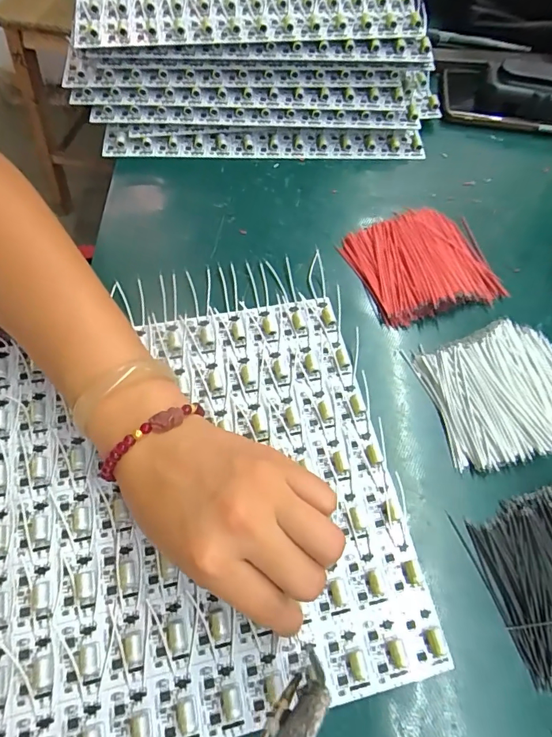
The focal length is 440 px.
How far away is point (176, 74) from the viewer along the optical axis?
0.38 m

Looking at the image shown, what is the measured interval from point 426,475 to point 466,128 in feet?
1.12

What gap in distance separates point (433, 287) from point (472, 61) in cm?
28.3

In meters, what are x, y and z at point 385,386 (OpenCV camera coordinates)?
(0.077, 0.013, 0.311)

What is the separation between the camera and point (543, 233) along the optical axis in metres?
0.38

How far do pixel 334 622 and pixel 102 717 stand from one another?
0.13 m

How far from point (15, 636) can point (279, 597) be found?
145 millimetres

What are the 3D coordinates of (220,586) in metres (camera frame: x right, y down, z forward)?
(-0.024, 0.095, 0.195)

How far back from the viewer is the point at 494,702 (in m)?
0.23

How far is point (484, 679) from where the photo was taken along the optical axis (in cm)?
23.8

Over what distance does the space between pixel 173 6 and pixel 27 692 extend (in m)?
0.50

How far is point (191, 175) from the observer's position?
392 mm

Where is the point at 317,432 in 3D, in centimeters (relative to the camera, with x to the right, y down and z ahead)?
(2.7, 4.2, 29.2)

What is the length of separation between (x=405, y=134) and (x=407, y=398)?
25.6cm

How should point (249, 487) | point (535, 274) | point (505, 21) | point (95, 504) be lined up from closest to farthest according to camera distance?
point (249, 487) < point (95, 504) < point (535, 274) < point (505, 21)

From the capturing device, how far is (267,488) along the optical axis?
208 mm

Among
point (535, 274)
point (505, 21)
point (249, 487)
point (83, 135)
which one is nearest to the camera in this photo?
point (249, 487)

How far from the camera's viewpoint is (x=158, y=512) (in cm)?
21.2

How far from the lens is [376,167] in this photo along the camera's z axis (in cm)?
41.0

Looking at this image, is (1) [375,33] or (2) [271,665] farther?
(1) [375,33]

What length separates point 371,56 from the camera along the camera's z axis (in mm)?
381

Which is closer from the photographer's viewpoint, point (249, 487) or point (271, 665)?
point (249, 487)

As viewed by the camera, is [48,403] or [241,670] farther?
[48,403]
